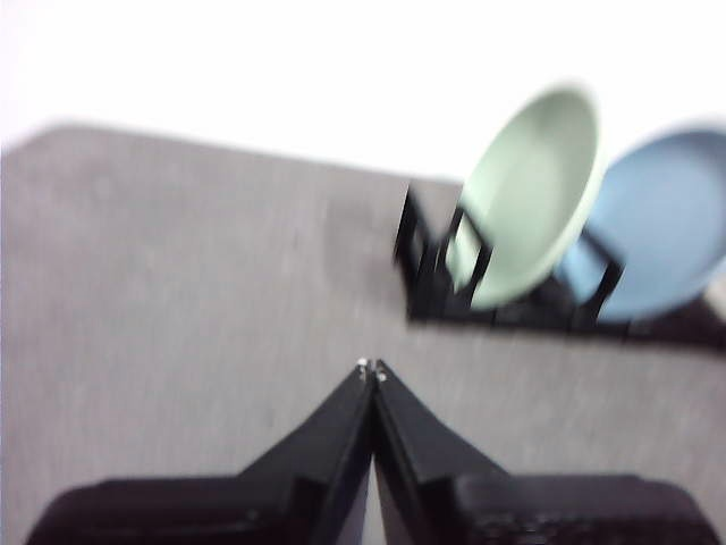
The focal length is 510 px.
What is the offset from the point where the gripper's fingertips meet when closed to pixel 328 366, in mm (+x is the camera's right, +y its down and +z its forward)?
(-31, 40, 237)

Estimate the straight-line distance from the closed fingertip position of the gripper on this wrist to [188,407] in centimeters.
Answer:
22.0

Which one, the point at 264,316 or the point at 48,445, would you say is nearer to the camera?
the point at 48,445

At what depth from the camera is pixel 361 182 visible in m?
0.72

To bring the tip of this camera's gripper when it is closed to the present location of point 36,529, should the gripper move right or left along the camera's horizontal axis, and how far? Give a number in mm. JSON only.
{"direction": "left", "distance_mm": 34}

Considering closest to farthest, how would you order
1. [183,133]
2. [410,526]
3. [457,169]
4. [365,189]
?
[410,526] < [365,189] < [183,133] < [457,169]

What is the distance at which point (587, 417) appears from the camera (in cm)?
37.2

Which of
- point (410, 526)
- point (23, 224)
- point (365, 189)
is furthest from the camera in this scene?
point (365, 189)

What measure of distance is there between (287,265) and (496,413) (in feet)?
0.77

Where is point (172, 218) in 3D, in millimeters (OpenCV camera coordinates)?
(-202, -56, 526)

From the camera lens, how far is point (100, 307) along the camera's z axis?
1.249ft

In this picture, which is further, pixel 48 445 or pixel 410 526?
pixel 48 445

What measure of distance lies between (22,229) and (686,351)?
0.61 meters

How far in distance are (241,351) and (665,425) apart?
1.027 feet

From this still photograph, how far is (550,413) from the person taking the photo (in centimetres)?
36.7

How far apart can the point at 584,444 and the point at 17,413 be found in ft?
1.14

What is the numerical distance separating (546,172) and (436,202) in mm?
249

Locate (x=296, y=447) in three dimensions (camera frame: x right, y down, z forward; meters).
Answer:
(-0.013, 0.030, 0.087)

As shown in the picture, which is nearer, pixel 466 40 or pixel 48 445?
pixel 48 445

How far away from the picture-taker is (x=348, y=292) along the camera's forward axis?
0.46 metres

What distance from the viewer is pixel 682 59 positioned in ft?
2.43

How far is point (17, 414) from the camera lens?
28.7 cm

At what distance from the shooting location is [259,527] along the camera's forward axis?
52mm

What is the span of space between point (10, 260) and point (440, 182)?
0.56 metres

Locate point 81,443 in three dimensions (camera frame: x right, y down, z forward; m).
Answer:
(-0.157, 0.092, 0.279)

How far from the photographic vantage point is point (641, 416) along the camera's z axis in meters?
0.38

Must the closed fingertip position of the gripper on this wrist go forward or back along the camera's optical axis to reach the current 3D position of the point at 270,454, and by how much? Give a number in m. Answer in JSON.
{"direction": "back", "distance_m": 0.047}
